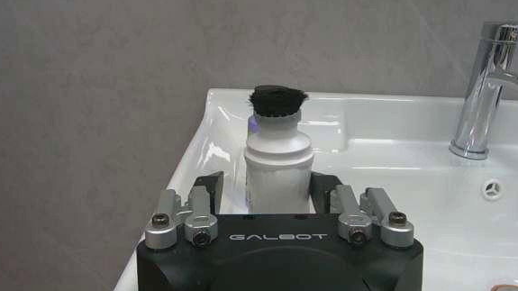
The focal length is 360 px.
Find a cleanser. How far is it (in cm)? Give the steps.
Location: (277, 165)
Endpoints: (245, 149), (312, 149)
Size in the image = 312 - 245 = 67 px
True size ≈ 3.8 cm
Distance = focal length · true size / size in the image = 360 · 3.8 / 67 = 20.4 cm
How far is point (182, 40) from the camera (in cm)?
55.8
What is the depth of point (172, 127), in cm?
59.4
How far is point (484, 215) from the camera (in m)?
0.472
